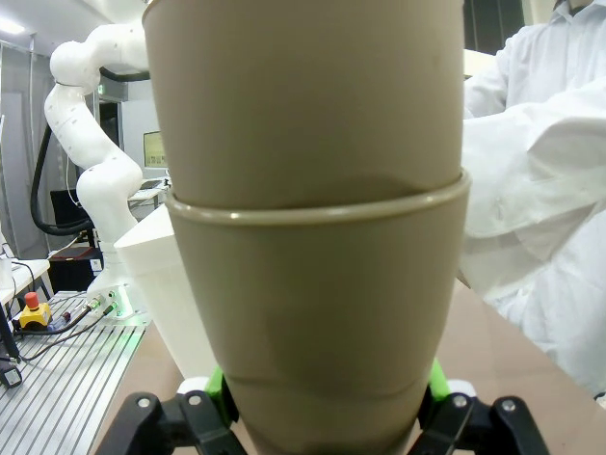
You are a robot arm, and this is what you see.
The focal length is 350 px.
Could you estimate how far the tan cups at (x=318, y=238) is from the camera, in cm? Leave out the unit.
5.8
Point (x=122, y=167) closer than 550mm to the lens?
no
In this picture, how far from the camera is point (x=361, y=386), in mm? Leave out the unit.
74
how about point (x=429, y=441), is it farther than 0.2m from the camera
no
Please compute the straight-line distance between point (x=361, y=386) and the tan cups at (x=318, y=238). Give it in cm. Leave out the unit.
4.0
